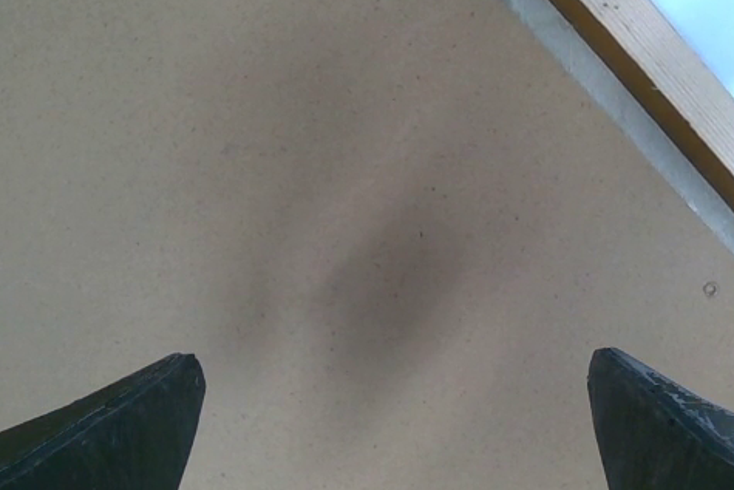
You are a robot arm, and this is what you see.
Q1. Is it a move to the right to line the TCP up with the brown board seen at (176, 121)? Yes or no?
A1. no

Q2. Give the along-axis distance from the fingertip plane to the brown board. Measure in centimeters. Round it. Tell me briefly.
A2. About 8 centimetres along the axis.

